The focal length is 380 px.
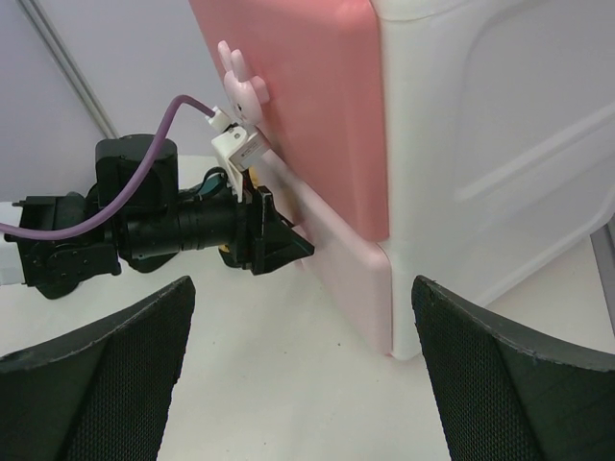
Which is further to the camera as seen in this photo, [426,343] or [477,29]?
[477,29]

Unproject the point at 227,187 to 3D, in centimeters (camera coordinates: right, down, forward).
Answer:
(-8.5, -4.8, 40.9)

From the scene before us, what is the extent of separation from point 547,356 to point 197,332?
24.10 inches

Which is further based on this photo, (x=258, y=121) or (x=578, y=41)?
(x=258, y=121)

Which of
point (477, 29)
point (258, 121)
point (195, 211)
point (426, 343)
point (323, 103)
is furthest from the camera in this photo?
point (195, 211)

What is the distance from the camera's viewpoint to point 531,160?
0.317m

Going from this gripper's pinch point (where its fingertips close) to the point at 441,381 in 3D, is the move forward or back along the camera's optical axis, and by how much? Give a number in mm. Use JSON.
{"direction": "back", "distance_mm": 33}

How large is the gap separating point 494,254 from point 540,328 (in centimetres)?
21.6

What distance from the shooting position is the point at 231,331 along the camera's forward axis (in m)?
0.611

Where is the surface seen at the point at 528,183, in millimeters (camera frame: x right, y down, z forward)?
(202, -43, 338)

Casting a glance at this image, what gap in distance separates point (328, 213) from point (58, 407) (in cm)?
30.4

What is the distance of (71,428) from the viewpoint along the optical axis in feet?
0.233

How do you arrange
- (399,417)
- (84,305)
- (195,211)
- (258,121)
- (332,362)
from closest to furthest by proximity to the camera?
(258,121)
(195,211)
(399,417)
(332,362)
(84,305)

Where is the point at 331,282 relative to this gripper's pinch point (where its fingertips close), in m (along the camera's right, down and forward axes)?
(0.035, 0.045, 0.336)

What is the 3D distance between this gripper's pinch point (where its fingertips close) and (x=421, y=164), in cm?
13.8

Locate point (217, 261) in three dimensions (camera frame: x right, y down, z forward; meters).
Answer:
(-0.170, 0.058, 0.725)

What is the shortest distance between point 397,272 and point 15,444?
294 millimetres

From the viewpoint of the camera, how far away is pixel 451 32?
190 mm

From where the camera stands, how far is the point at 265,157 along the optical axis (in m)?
0.467

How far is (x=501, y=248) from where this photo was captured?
0.394 metres

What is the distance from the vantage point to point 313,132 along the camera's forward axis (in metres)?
0.282

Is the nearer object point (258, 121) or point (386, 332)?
point (258, 121)

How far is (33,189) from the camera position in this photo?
0.882 m

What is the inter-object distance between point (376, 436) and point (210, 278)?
391 millimetres

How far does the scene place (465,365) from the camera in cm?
9.8

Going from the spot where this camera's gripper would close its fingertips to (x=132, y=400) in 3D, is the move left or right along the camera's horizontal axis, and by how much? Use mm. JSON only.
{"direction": "left", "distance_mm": 42}

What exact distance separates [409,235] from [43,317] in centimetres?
73.4
